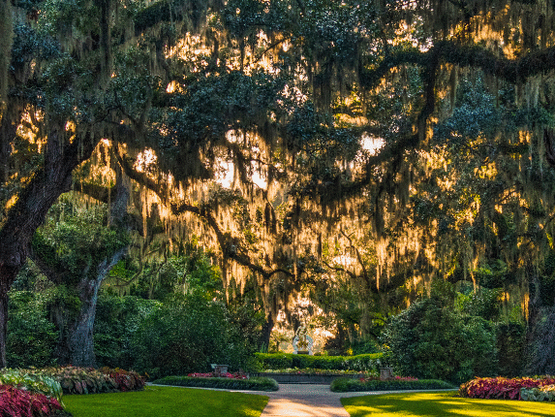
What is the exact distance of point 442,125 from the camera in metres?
16.3

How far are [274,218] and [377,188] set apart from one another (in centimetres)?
314

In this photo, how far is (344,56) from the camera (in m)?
13.5

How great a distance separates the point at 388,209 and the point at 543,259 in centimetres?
599

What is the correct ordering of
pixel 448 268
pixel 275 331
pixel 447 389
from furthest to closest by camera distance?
pixel 275 331 > pixel 447 389 > pixel 448 268

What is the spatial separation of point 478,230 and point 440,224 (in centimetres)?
135

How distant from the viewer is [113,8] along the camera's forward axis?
1371 centimetres

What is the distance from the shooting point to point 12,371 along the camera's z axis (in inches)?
671

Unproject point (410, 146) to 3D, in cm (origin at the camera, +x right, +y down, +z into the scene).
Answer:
(279, -129, 1722)

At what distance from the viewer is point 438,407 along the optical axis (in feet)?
55.5

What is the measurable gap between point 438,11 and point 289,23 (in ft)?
8.02

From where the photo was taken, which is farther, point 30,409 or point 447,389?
point 447,389

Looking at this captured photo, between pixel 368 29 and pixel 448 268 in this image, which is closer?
pixel 368 29

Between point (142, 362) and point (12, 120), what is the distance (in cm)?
1514

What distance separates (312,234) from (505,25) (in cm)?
813

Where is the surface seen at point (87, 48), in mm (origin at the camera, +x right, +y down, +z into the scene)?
(-3247, -2759, 14550)

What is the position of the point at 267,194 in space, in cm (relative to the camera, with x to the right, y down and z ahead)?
(-20, -31, 1845)

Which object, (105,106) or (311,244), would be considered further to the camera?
(311,244)

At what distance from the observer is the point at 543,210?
20519mm

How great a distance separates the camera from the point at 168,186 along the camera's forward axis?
19086 millimetres

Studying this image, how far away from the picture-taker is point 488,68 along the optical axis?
1384 centimetres

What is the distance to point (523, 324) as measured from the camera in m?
29.2

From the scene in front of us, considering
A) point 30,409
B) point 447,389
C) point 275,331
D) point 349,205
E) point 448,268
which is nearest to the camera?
point 30,409
